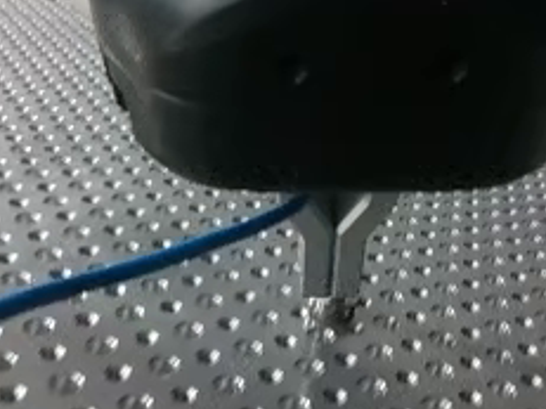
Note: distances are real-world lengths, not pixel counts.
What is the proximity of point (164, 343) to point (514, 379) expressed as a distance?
0.375 feet

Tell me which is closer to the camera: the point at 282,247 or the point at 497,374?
the point at 497,374

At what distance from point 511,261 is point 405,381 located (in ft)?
0.389

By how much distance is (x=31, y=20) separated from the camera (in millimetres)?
580

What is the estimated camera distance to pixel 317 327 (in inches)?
9.50

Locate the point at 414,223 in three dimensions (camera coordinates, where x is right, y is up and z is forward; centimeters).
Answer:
(6.8, -0.9, 34.1)

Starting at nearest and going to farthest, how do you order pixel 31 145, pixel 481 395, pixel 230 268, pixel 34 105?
pixel 481 395, pixel 230 268, pixel 31 145, pixel 34 105

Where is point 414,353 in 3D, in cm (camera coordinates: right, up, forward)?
(4.7, -5.0, 23.6)

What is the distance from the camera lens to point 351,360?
22.9 cm

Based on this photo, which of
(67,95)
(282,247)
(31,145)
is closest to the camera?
(282,247)

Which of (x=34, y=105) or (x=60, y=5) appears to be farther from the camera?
(x=60, y=5)

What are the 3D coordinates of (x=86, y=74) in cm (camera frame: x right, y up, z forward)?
(-12.0, 8.3, 46.8)

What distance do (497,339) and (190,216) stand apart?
0.433 feet

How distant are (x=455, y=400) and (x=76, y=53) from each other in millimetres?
391

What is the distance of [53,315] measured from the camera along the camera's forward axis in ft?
0.720

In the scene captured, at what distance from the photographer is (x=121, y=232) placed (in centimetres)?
27.9

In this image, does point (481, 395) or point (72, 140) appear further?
point (72, 140)

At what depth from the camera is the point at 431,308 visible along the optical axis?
0.267 m

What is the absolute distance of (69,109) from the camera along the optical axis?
402 mm

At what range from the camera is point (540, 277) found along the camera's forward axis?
1.016 ft

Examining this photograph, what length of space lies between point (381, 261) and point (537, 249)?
0.299 feet

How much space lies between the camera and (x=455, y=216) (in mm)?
360

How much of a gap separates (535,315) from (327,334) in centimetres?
9.1
